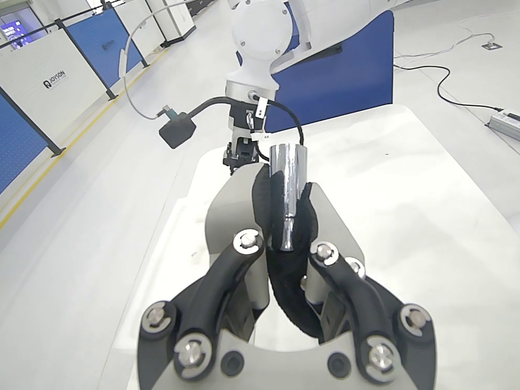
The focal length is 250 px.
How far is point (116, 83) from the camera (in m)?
3.964
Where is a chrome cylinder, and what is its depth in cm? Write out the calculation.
Location: (286, 159)
Edges: (288, 143), (288, 250)
Size in pixels = 250 - 143 = 107 px
Actual size ≈ 5.4 cm
Depth = focal length * actual size / size in pixels = 250 * 5.4 / 107 = 12.6 cm
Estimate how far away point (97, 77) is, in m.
3.570
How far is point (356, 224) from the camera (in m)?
0.440
